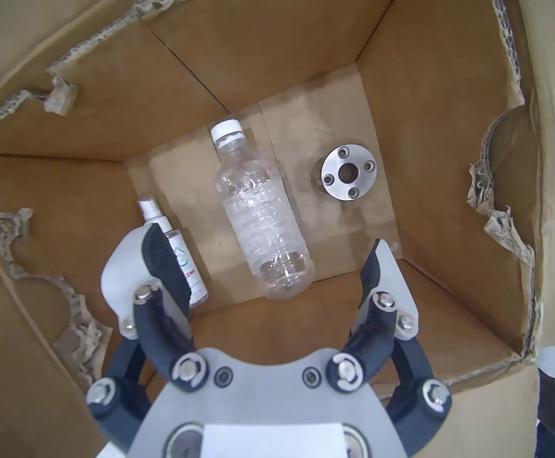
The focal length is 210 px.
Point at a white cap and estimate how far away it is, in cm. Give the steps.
Position in the image: (230, 126)
Edges: (212, 138), (240, 126)
Size in the image = √((240 − 212)² + (138 − 126)²) = 30 px
Actual size ≈ 3.1 cm
Depth = focal length × actual size ÷ size in the image = 210 × 3.1 ÷ 30 = 21.7 cm
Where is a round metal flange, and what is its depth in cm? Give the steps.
Position in the image: (349, 171)
Edges: (348, 144), (348, 200)
Size in the image = 200 − 144 = 56 px
Actual size ≈ 5.9 cm
Depth = focal length × actual size ÷ size in the image = 210 × 5.9 ÷ 56 = 22.1 cm
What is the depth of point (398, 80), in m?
0.16
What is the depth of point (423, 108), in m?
0.14
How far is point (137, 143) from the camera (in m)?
0.22
